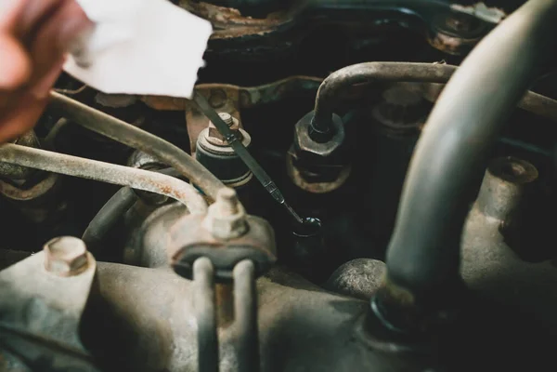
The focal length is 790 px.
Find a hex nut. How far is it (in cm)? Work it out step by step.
Position in the image: (318, 152)
Opposite edges: (305, 115), (330, 181)
Size in pixels = √((330 - 305)² + (181 - 115)²) = 71 px
Physical size ≈ 3.9 cm
Distance from the camera = focal length × physical size / size in pixels = 790 × 3.9 / 71 = 43.4 cm
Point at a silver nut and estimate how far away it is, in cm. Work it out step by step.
Position in the image: (226, 216)
Opposite edges: (226, 188), (226, 239)
Size in pixels = 239 - 188 = 51 px
Physical size ≈ 2.0 cm
Distance from the camera = focal length × physical size / size in pixels = 790 × 2.0 / 51 = 31.0 cm
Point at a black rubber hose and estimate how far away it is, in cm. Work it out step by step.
Position in the image: (113, 213)
Opposite edges: (83, 240), (173, 168)
Size in pixels = √((173 - 83)² + (240 - 168)²) = 115 px
Physical size ≈ 6.1 cm
Distance from the camera = focal length × physical size / size in pixels = 790 × 6.1 / 115 = 41.9 cm
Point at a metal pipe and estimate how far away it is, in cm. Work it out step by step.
Position in the image: (137, 140)
Opposite edges: (50, 96), (223, 185)
Size in pixels = √((223 - 50)² + (185 - 96)²) = 195 px
Physical size ≈ 8.7 cm
Distance from the camera = focal length × physical size / size in pixels = 790 × 8.7 / 195 = 35.2 cm
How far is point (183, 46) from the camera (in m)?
0.35
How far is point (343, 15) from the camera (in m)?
0.44
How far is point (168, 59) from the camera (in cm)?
34.2
